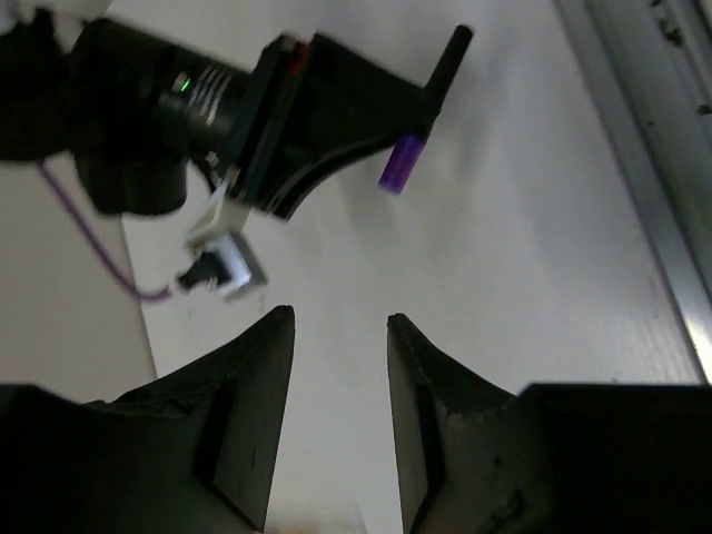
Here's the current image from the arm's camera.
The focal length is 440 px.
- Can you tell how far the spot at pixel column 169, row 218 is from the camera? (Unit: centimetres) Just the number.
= 63.3
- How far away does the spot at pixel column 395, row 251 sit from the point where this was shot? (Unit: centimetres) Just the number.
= 39.1
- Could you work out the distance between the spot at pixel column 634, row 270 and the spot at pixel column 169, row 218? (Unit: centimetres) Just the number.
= 57.9
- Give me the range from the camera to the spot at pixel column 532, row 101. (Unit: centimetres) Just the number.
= 30.7
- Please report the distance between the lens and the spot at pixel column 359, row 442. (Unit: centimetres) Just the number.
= 43.9
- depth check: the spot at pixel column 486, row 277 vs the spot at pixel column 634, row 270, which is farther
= spot at pixel column 486, row 277
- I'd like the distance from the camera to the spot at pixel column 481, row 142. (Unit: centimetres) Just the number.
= 33.3
